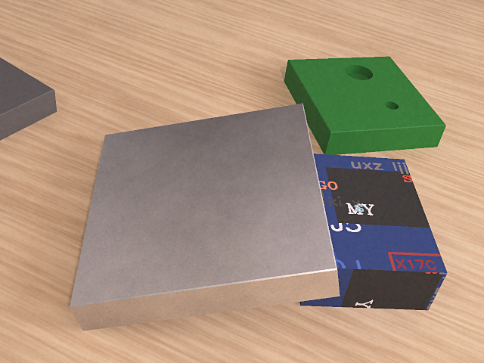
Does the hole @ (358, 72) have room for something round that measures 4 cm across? nope
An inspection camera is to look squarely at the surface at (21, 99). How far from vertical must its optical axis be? 1 degree
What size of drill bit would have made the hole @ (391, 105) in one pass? 1 cm
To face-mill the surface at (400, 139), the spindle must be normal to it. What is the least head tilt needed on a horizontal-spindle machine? 0 degrees
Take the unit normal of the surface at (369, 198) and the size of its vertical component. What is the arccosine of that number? 0 degrees
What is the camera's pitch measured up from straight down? 49 degrees
